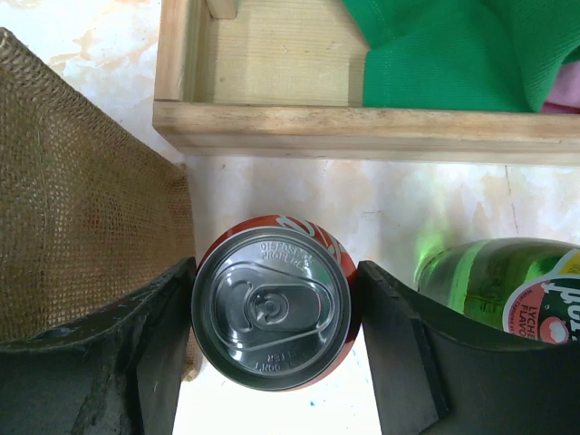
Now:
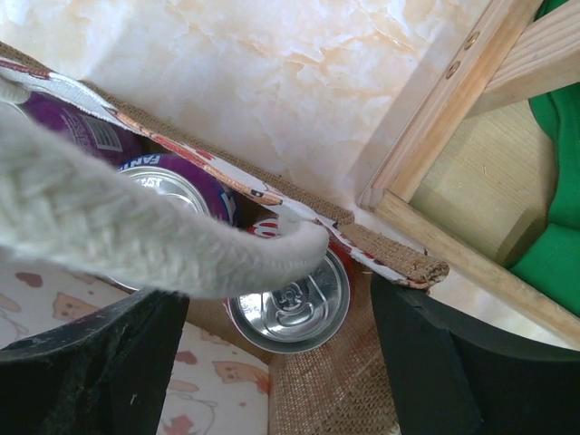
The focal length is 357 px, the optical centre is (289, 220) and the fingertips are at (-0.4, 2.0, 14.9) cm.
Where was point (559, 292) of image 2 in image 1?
[408, 100]
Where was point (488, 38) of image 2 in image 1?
out of view
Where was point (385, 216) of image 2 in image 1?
[167, 125]
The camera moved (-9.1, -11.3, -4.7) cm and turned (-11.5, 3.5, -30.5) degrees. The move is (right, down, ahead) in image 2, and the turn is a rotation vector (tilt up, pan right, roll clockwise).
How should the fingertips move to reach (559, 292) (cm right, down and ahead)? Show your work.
In image 1: (408, 100)
Lens distortion: small
Without the rotation = (408, 100) rotated by (11.5, -3.5, 30.5) degrees = (458, 99)
Shift in y = 99 − 292 = -193 px
Pixels from centre = 99 − 220 = -121 px
Depth = (focal length × move down − pixels from centre × move ahead) / shift = (357 × (-11.3) − (-121) × (-4.7)) / (-193) = (-4034.1 − 568.7) / (-193) = -4602.8 / (-193) = 23.8 cm
Right of the camera ≈ 18.3 cm
Down from the camera ≈ 4.9 cm
Offset = (right, down, depth) − fingertips = (18.3, 4.9, 23.8) − (-0.4, 2.0, 14.9) = (18.7, 2.9, 8.9) cm
Between the fingers? no
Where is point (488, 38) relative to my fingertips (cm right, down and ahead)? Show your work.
In image 1: out of view, so can't triangulate
Depth ≈ 20.7 cm
Right of the camera ≈ 11.7 cm
Down from the camera ≈ -10.7 cm
Offset = (right, down, depth) − fingertips = (11.7, -10.7, 20.7) − (-0.4, 2.0, 14.9) = (12.1, -12.7, 5.8) cm
Between the fingers? no
